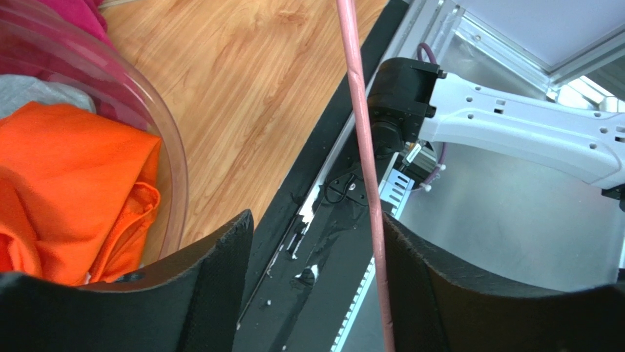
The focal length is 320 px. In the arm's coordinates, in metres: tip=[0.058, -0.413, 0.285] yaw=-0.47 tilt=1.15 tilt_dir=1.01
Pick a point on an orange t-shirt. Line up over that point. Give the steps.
Orange t-shirt: at (81, 196)
Going straight down, the gripper lands at: (272, 247)
Error right in the image ≈ -0.182 m
Error up in the image ≈ 0.036 m
Image right, in the arm's axes = (cos(yaw), sin(yaw)) = (cos(-0.47), sin(-0.47)) = (0.892, -0.453)
Image up, in the arm's axes = (-sin(yaw), cos(yaw)) = (0.453, 0.892)
Move = error right * image right + error up * image up = -0.182 * (0.892, -0.453) + 0.036 * (0.453, 0.892) = (-0.146, 0.115) m
Goal = tip + move = (0.058, -0.413) + (-0.146, 0.115) = (-0.088, -0.298) m
Distance to move = sqrt((-0.146)^2 + 0.115^2) = 0.186 m
Lined up to begin with (within 0.02 m)? 0.186 >= 0.02, so no
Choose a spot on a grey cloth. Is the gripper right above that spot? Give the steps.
Grey cloth: at (25, 89)
Going straight down, the gripper lands at: (272, 247)
Error right in the image ≈ -0.272 m
Error up in the image ≈ 0.151 m
Image right, in the arm's axes = (cos(yaw), sin(yaw)) = (cos(-0.47), sin(-0.47)) = (0.892, -0.453)
Image up, in the arm's axes = (-sin(yaw), cos(yaw)) = (0.453, 0.892)
Move = error right * image right + error up * image up = -0.272 * (0.892, -0.453) + 0.151 * (0.453, 0.892) = (-0.174, 0.258) m
Goal = tip + move = (0.058, -0.413) + (-0.174, 0.258) = (-0.116, -0.155) m
Distance to move = sqrt((-0.174)^2 + 0.258^2) = 0.311 m
Lined up (within 0.02 m)? 0.311 >= 0.02, so no
